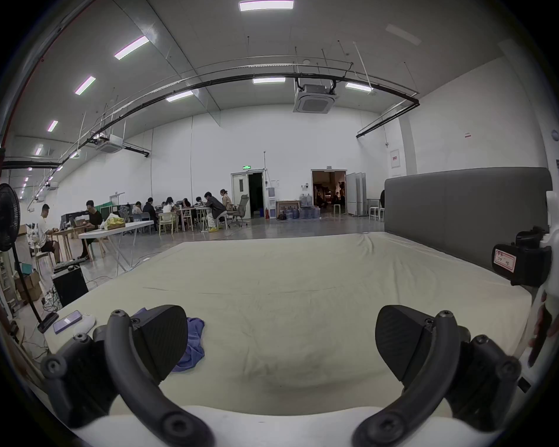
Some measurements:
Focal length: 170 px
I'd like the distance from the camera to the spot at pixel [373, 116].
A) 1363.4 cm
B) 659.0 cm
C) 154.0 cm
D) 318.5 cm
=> B)
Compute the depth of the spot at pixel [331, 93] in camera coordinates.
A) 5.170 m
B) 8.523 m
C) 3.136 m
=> C)
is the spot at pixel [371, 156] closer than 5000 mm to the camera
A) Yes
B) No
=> B)
